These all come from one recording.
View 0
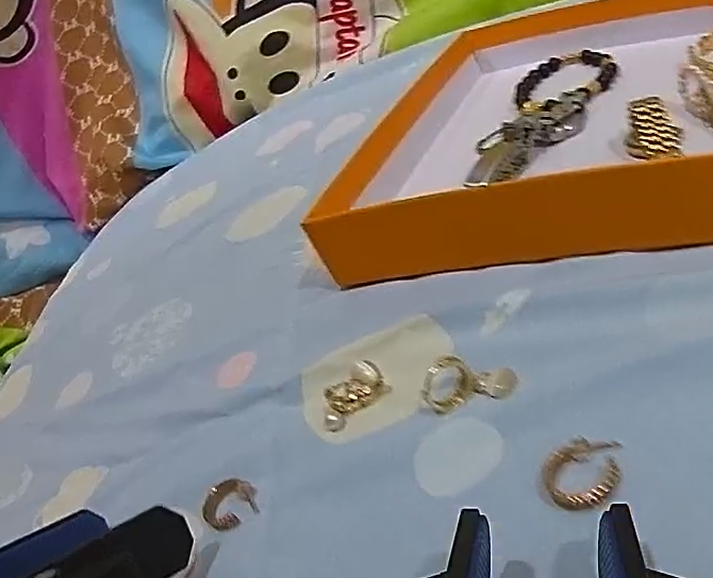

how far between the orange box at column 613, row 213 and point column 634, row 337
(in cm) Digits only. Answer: 4.2
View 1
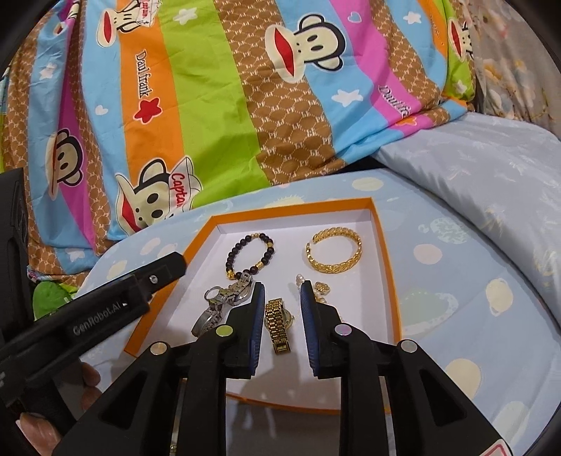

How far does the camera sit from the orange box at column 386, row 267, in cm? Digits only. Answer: 15.2
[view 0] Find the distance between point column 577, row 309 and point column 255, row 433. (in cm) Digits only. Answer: 11.1
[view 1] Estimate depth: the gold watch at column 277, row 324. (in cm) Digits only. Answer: 15.1
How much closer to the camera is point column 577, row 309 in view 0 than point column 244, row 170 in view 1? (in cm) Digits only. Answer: 19.5
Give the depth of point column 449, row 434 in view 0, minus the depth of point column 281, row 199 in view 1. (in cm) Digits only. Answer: -15.8
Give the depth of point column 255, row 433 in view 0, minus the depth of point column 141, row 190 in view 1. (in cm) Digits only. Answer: -15.2
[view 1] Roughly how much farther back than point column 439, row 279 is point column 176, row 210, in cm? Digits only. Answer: 24.1
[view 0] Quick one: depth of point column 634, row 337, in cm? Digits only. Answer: 16.4
